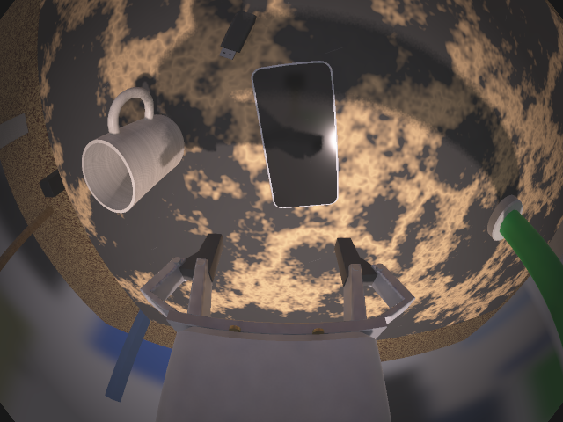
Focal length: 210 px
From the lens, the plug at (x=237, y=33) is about 14.1 cm away.
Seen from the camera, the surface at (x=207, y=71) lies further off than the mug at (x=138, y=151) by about 2.8 cm.
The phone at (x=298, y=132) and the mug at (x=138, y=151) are 14.7 cm apart.
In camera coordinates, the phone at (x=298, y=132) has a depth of 19.5 cm.
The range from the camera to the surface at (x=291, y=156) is 20.9 cm.
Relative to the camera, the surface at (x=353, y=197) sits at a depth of 24.1 cm.
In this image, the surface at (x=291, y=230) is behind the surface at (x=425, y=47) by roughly 14.1 cm.
